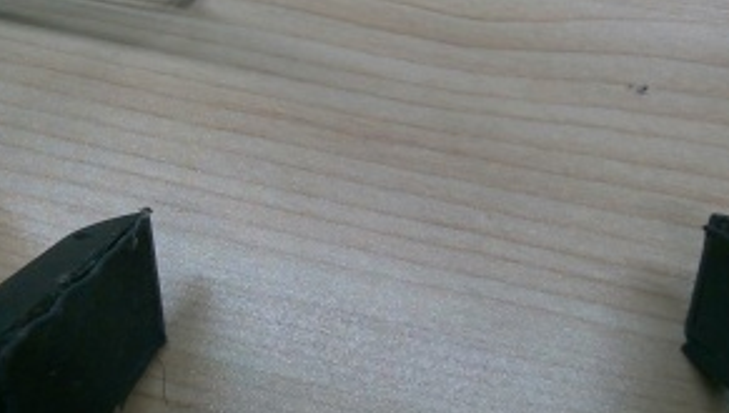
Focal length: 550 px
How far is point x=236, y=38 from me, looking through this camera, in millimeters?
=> around 128 millimeters
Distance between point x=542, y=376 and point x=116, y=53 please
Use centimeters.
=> around 11.5 centimeters
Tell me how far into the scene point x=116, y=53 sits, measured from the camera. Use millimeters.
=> around 127 millimeters
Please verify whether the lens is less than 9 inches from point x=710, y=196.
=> yes
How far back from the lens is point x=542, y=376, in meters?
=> around 0.094 meters
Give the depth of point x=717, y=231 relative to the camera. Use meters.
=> around 0.076 meters
